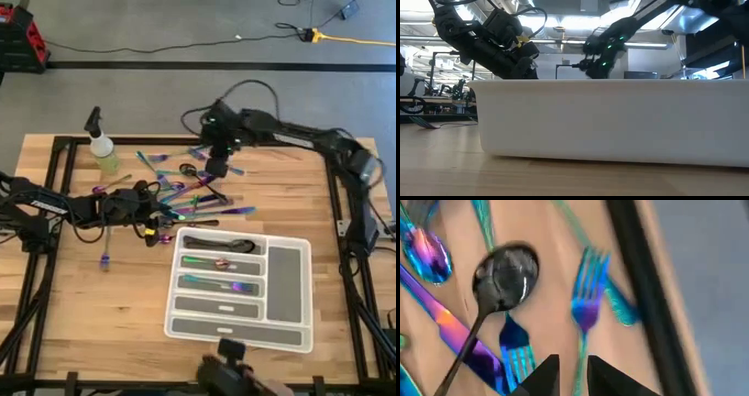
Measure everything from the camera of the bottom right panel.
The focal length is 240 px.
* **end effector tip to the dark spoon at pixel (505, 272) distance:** 11.8 centimetres
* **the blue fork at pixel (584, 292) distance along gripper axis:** 10.9 centimetres
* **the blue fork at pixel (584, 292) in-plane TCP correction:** right 1.7 centimetres and up 0.8 centimetres
